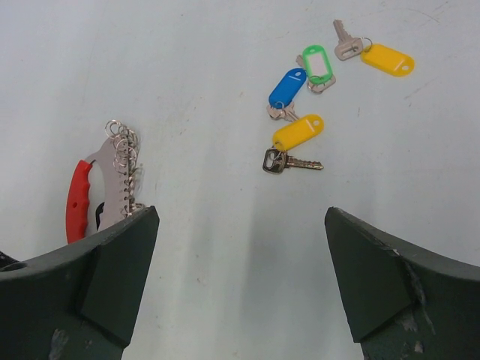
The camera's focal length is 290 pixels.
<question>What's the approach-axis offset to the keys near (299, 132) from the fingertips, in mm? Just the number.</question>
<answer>119</answer>
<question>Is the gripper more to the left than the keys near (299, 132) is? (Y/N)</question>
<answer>Y.</answer>
